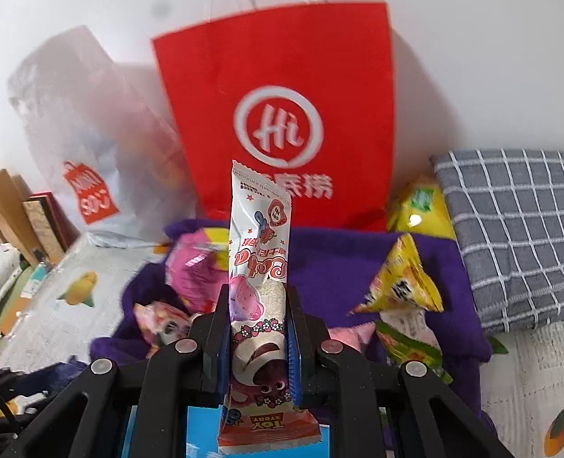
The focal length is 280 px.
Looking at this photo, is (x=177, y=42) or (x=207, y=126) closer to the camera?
(x=177, y=42)

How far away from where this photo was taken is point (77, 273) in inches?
13.52

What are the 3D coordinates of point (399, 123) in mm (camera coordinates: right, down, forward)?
(157, -136, 323)

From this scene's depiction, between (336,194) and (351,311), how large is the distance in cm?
12.0

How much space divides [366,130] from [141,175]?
257 mm

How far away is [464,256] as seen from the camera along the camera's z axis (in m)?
0.245

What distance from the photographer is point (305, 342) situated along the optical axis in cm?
8.1

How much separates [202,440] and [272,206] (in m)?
0.150

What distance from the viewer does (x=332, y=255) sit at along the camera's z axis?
314 millimetres

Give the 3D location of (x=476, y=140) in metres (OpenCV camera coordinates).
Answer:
(0.278, -0.121, 0.307)

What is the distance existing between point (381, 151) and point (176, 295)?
0.261 meters

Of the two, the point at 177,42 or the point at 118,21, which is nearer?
the point at 177,42

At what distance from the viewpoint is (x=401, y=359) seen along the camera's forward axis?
169 millimetres

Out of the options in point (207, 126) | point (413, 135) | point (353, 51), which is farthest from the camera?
point (413, 135)

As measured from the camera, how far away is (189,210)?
0.363m

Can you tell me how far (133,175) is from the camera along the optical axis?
292 millimetres

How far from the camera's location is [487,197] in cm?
27.1

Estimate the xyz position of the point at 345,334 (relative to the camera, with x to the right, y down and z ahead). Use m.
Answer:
(0.054, 0.087, 0.216)

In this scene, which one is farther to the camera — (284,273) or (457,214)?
(457,214)

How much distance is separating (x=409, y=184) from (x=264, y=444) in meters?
0.352

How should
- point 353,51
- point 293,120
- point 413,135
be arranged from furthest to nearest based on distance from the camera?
point 413,135, point 293,120, point 353,51

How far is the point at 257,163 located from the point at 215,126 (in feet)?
0.193

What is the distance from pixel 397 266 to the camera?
0.710 ft
